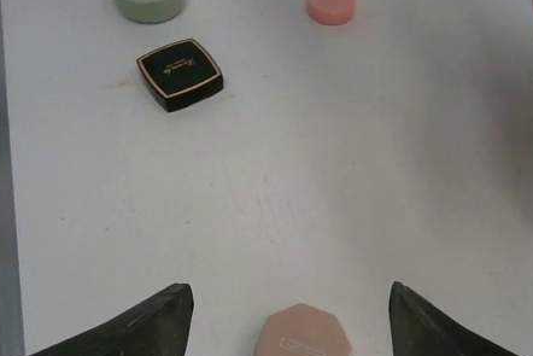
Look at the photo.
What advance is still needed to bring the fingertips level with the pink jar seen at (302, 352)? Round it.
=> 0.07 metres
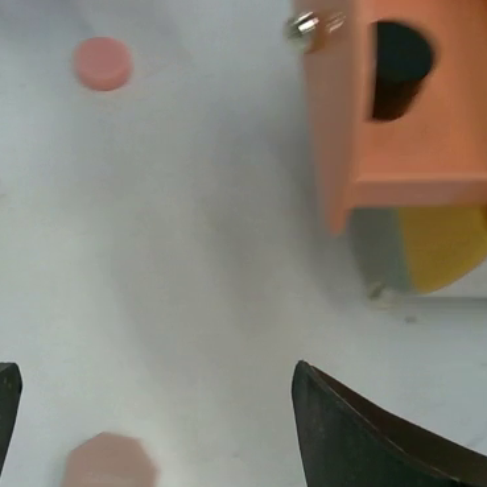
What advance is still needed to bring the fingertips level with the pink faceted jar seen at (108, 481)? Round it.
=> 0.06 metres
